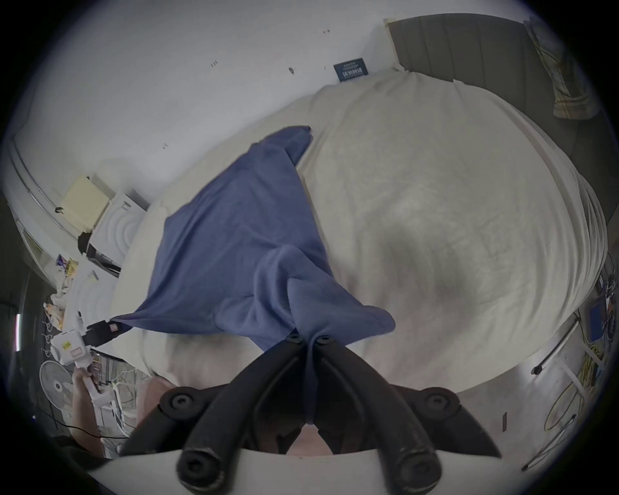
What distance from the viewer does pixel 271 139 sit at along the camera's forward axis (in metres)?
0.406

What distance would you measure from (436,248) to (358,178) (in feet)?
0.537

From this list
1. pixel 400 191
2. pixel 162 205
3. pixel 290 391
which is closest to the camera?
pixel 290 391

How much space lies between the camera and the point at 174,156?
38.56 inches

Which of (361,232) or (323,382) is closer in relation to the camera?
(323,382)

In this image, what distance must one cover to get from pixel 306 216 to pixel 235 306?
0.168m

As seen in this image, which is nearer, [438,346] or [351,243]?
[438,346]

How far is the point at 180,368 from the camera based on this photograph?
241mm

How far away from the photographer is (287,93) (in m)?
0.790

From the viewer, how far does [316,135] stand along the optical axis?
39.3 cm

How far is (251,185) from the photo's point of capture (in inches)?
14.72

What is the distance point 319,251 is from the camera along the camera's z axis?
0.766 feet

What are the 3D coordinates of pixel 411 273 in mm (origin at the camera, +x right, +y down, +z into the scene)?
(110, 27, 176)

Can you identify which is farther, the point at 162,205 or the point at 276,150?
the point at 162,205

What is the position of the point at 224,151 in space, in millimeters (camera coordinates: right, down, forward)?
(-402, -457, 731)

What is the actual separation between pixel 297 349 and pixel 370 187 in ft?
0.800

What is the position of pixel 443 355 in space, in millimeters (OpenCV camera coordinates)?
(126, 102, 122)

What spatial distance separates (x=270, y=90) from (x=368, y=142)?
2.899ft

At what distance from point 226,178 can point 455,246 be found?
540 mm

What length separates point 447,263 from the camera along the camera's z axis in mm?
162

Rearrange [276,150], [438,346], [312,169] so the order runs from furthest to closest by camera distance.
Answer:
[276,150], [312,169], [438,346]

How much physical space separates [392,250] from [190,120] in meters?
1.317

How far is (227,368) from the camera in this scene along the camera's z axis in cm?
21.2
